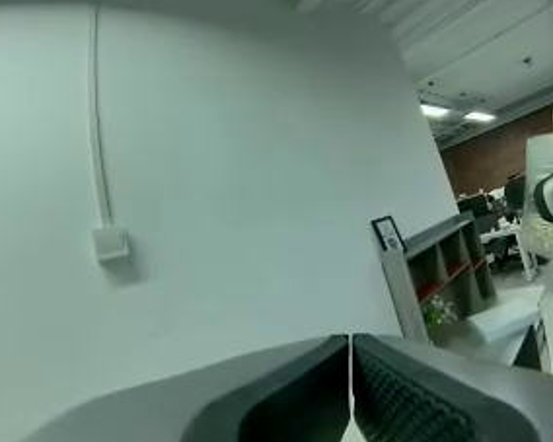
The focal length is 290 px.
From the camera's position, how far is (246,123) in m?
1.075

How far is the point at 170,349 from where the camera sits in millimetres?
801

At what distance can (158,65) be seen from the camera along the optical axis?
944 mm

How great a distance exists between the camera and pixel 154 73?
0.935 m

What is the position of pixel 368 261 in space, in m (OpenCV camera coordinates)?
(0.396, 0.184, 1.229)

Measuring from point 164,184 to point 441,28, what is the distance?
248.0 cm

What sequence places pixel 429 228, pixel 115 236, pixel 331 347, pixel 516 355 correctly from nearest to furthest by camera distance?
pixel 331 347 < pixel 115 236 < pixel 516 355 < pixel 429 228

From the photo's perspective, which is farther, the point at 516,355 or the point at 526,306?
the point at 526,306

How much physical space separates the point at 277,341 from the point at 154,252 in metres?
0.475

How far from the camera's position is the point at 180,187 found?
0.914 m

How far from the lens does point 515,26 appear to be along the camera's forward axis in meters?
1.841

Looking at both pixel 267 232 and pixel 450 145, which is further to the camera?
pixel 450 145

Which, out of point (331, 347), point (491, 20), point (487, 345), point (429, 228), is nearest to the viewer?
point (331, 347)

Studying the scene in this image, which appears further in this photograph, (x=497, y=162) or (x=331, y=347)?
(x=497, y=162)

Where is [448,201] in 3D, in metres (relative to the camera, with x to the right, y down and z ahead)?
(1.123, -0.120, 1.705)

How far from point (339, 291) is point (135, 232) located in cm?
74.4

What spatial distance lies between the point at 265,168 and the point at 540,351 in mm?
1760

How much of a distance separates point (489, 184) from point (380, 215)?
404.3 centimetres

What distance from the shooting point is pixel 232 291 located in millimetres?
927

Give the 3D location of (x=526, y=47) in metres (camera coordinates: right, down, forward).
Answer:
(2.812, -2.050, 2.272)

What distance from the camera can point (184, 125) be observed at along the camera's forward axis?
0.957 m

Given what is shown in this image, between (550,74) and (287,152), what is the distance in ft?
16.382

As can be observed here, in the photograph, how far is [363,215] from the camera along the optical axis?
4.188 ft
